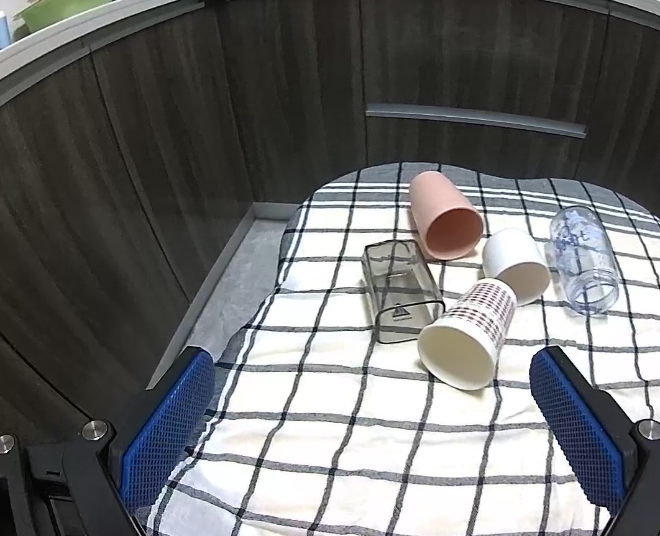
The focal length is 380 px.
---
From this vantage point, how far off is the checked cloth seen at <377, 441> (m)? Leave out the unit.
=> 0.293
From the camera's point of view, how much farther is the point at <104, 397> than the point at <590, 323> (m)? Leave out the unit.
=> 0.298
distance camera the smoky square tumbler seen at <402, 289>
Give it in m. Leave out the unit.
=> 0.387
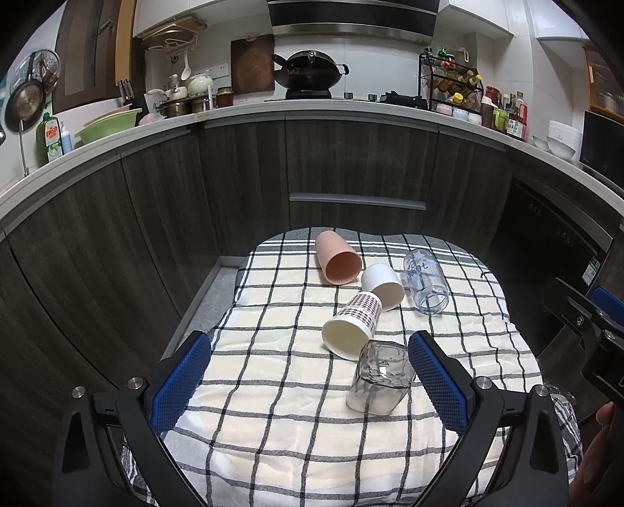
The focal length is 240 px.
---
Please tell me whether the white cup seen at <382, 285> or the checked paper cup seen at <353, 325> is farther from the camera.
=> white cup
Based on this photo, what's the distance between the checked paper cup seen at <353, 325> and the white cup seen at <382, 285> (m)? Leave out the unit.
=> 0.103
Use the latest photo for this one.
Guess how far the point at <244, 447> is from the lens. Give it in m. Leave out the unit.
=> 0.214
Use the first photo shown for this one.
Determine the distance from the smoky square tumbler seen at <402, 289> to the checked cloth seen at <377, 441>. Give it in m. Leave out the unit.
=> 0.159
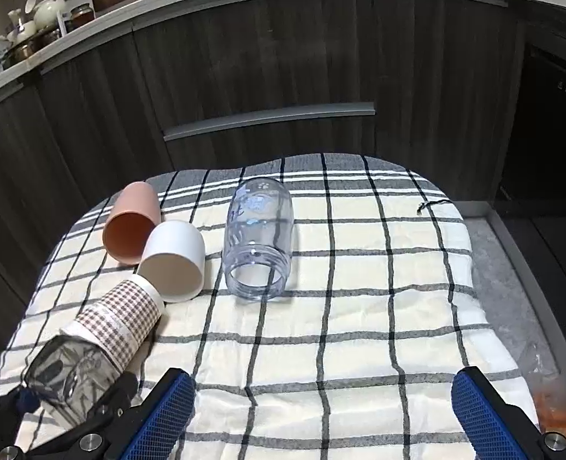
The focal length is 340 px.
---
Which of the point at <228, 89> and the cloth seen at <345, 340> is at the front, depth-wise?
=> cloth seen at <345, 340>
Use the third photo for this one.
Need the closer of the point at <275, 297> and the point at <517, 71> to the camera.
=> point at <275, 297>
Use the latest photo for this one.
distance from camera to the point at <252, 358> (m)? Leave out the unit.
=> 0.270
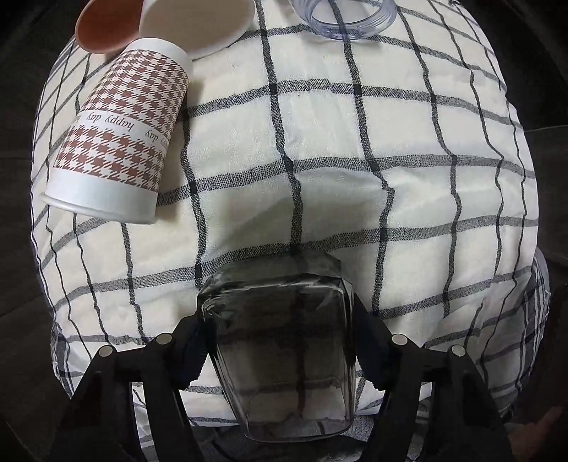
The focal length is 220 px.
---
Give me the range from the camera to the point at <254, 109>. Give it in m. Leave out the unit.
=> 0.108
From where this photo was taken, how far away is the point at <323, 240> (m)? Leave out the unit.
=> 0.118
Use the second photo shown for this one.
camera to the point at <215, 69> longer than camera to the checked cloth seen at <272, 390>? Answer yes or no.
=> Yes
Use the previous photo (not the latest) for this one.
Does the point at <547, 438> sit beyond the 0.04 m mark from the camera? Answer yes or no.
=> Yes
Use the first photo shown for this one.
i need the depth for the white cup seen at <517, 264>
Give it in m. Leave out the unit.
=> 0.335
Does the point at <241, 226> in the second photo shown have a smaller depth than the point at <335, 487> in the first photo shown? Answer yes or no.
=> No
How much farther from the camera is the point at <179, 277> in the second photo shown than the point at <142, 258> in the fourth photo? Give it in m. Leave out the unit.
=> 0.720
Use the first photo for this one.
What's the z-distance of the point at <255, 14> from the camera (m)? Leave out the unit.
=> 0.789
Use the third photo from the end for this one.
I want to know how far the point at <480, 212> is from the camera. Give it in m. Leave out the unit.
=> 0.876
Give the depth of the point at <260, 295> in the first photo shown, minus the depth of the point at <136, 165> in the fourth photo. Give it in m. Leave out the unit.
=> 0.990
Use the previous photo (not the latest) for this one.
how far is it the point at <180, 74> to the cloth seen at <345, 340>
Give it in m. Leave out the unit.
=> 0.796
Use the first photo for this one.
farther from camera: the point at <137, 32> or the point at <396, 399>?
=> point at <137, 32>
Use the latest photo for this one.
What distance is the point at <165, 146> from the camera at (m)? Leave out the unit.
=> 0.092
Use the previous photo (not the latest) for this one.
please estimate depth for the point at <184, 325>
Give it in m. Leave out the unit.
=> 0.307
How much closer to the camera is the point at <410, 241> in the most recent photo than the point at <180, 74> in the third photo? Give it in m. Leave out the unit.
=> 0.673
